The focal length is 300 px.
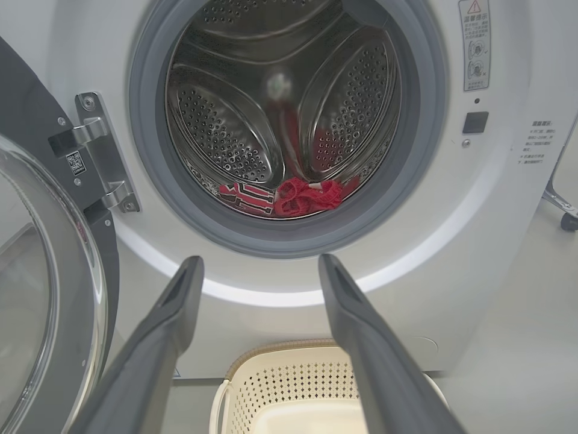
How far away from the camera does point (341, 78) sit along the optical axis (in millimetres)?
359

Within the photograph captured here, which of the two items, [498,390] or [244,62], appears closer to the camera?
[244,62]

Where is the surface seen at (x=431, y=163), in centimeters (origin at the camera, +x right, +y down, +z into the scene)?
(16.0, -6.0, 35.1)

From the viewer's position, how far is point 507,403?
568 millimetres

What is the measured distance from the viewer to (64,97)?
27.9 centimetres

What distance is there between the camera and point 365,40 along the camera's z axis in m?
0.33

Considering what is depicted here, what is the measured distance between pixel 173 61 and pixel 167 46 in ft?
0.10

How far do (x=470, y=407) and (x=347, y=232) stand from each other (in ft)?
1.47

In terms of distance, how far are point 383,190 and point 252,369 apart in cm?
35.5

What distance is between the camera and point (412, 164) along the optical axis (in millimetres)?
350

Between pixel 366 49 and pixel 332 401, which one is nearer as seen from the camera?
pixel 366 49

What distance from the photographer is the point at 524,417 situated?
0.55 meters

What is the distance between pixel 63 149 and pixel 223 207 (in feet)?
0.61

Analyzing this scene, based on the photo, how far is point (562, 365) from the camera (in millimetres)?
658

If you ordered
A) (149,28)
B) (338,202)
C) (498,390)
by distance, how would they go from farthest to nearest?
(498,390) > (338,202) > (149,28)

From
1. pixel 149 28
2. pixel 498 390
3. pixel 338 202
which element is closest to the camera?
pixel 149 28

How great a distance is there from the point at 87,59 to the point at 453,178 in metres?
0.41

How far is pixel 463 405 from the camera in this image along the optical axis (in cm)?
55.1

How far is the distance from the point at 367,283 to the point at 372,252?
0.05m

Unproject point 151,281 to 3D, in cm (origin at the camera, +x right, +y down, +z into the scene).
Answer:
(-20.6, 9.7, 41.5)

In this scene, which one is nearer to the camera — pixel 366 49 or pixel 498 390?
pixel 366 49

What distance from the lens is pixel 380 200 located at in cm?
37.7

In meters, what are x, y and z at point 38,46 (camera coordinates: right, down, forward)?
(-0.237, -0.163, 0.251)
